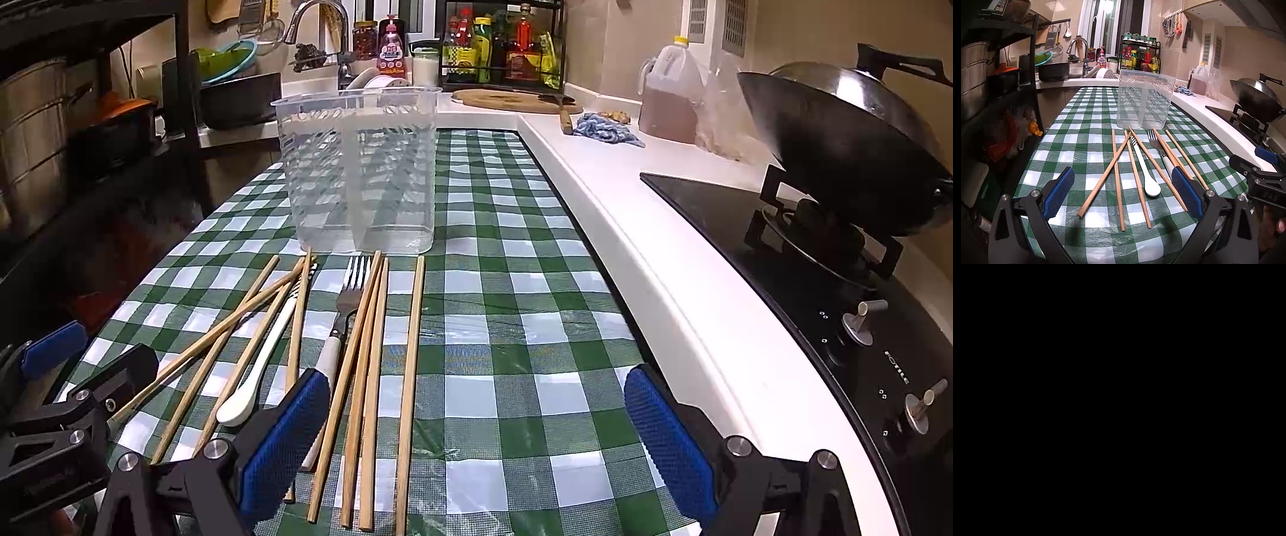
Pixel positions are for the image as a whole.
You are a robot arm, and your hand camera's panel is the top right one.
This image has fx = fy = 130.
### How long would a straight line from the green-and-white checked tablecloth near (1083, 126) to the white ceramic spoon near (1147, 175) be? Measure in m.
0.22 m

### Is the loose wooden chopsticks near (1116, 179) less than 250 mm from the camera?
yes

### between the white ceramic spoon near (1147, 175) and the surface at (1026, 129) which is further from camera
the surface at (1026, 129)

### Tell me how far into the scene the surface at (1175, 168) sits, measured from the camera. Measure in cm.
11 cm

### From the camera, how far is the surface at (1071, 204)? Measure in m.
0.14 m

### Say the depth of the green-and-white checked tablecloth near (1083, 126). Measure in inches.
13 in

